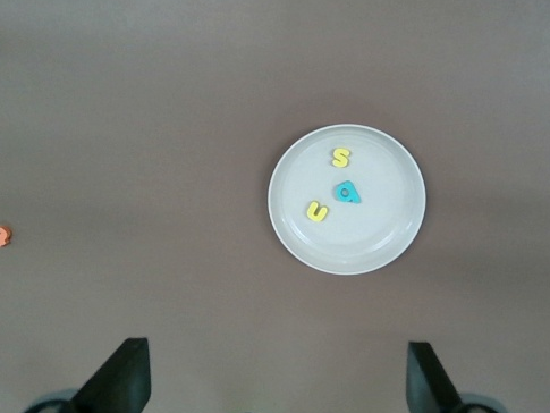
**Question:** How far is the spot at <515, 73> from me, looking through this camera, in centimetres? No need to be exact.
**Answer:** Around 50 cm.

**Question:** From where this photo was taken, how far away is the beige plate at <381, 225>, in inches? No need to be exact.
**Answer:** Around 23 in.

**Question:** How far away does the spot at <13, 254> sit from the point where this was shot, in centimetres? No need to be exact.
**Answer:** Around 66 cm.

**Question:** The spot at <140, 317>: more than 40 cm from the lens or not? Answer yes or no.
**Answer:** Yes.

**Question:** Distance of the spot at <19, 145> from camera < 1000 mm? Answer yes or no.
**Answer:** Yes.

